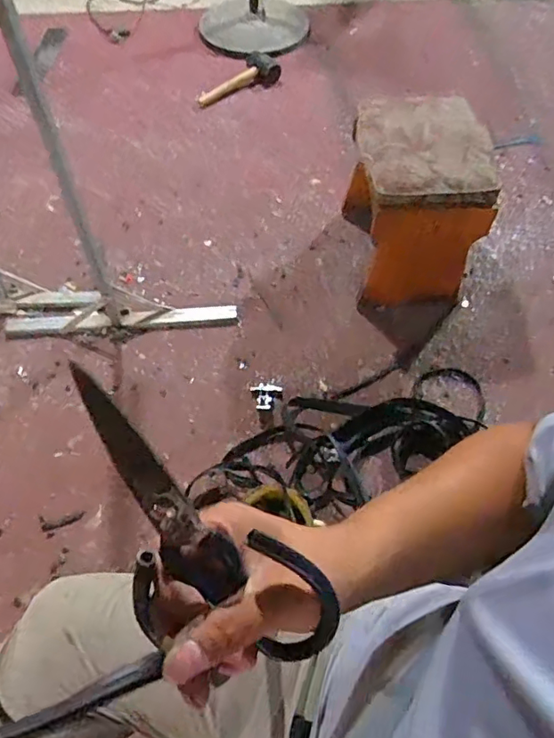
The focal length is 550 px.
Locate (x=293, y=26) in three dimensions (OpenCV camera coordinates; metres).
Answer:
(0.059, -1.282, 2.103)

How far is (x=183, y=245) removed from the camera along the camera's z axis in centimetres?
157.1

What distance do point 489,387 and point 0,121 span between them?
1.616 metres

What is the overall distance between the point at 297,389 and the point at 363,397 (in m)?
0.158

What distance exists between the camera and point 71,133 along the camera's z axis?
166.0 cm

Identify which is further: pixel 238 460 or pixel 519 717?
pixel 238 460

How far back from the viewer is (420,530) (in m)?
0.364

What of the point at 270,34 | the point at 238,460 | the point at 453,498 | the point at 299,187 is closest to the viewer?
the point at 453,498

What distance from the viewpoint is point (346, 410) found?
125.5 centimetres

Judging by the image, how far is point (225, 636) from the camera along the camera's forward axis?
0.263 m

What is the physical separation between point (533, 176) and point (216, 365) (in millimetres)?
1259

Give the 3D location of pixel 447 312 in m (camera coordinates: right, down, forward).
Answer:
(0.432, -0.145, 1.434)

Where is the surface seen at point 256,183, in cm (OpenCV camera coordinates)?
(-6.4, -57.9, 174.3)

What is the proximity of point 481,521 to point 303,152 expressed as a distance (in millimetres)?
1554

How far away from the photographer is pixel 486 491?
41.1 centimetres

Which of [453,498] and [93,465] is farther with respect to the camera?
[93,465]

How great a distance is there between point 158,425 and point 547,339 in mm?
984

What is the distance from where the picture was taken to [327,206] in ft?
5.325

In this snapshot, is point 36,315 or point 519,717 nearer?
point 519,717

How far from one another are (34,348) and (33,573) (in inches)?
21.04

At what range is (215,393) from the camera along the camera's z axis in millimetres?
1292

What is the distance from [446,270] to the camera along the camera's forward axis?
53.02 inches

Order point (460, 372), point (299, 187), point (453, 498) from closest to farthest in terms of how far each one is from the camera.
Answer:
point (453, 498) < point (460, 372) < point (299, 187)
